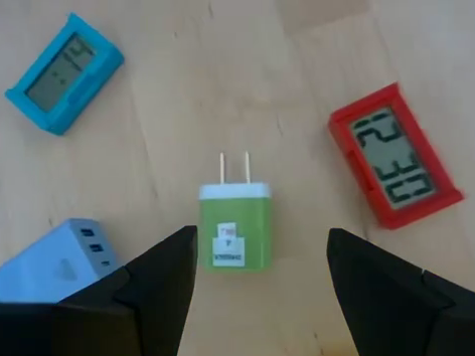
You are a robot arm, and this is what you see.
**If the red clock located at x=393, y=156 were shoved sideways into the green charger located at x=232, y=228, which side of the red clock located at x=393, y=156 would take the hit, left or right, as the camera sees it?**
Left.

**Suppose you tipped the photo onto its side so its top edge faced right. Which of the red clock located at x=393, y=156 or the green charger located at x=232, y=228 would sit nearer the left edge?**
The green charger.

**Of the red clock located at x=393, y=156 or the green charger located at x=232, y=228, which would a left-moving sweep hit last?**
The green charger.

